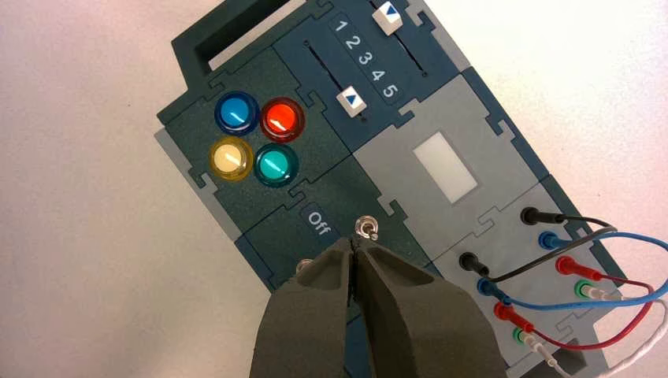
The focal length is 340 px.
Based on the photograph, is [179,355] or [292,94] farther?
[179,355]

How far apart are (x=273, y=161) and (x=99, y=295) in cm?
25.1

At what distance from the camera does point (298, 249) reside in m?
0.244

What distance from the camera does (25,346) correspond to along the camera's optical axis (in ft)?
1.105

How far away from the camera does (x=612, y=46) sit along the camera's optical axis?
0.317 metres

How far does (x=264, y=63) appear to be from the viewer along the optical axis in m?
0.243

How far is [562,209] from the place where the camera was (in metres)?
0.241

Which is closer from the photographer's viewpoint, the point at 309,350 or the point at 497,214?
the point at 309,350

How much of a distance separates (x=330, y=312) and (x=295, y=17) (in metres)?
0.228

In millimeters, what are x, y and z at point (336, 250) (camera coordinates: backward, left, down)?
(-118, -3, 21)

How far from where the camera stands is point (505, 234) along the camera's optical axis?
0.243 m

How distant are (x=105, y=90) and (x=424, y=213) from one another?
1.071 ft

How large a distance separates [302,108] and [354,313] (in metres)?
0.155

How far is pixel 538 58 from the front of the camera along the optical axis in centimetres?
32.0

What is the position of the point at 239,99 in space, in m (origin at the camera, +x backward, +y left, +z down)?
(-0.235, 0.063, -0.064)

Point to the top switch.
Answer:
(367,229)

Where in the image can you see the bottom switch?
(304,265)

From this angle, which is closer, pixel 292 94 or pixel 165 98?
pixel 292 94

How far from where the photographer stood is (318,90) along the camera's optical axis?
243 millimetres
